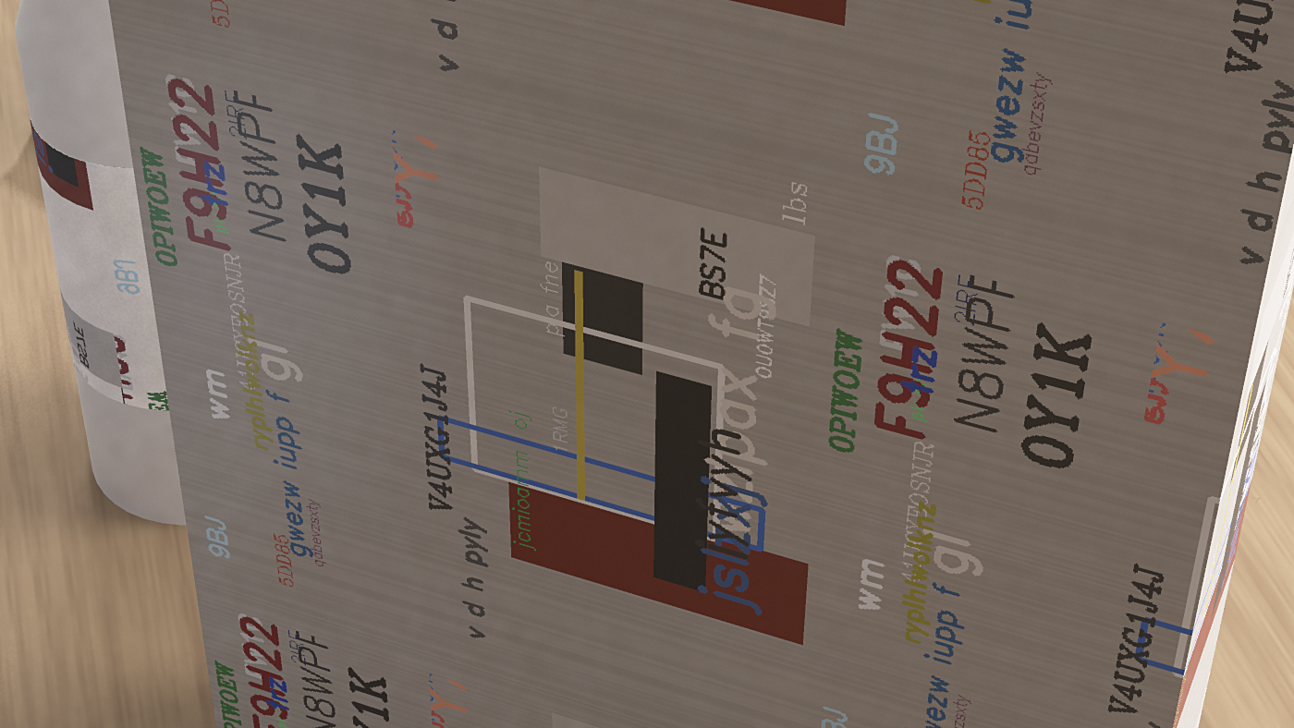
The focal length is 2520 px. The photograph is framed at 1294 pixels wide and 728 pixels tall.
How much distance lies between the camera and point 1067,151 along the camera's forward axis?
0.384 m

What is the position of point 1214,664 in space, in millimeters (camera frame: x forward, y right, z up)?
(629, 142, -75)

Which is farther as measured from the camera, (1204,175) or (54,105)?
(54,105)

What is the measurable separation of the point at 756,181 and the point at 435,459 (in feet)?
0.341

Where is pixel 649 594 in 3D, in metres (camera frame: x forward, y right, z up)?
(0.481, 0.000, -0.044)

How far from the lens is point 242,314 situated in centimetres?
48.0

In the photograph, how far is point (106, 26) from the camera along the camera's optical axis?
1.881 feet

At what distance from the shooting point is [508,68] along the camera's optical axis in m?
0.418

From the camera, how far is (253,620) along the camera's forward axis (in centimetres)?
53.5

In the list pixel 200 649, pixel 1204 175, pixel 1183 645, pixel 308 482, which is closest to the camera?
pixel 1204 175

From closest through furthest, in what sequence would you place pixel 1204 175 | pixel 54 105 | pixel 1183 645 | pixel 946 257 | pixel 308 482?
pixel 1204 175, pixel 946 257, pixel 1183 645, pixel 308 482, pixel 54 105

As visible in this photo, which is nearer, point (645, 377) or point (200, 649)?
point (645, 377)

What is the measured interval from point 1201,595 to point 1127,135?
0.302 feet

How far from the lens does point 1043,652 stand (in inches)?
17.70

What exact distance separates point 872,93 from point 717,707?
0.150m

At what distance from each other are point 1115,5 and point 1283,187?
0.038 m

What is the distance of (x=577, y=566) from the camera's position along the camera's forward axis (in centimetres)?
48.5

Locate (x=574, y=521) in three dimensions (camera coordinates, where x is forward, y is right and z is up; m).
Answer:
(0.477, -0.014, -0.030)

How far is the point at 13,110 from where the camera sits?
81.6cm

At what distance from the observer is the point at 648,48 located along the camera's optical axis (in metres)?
0.404

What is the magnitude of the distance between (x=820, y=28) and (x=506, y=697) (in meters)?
0.185

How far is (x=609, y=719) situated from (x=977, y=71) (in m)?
0.181

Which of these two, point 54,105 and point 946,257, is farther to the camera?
point 54,105
